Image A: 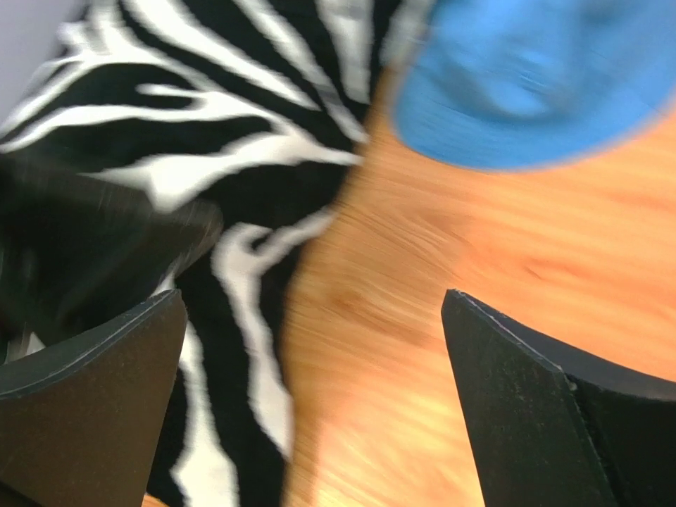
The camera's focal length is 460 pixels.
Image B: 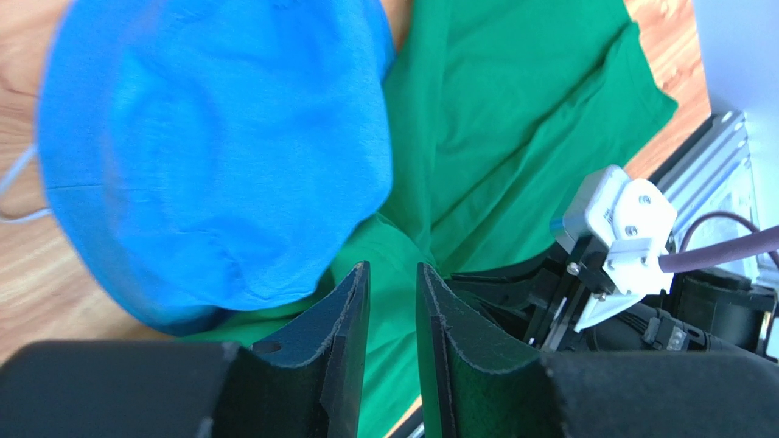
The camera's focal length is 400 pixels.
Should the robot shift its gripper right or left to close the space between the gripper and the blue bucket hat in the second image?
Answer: left
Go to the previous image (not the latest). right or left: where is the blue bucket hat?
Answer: right
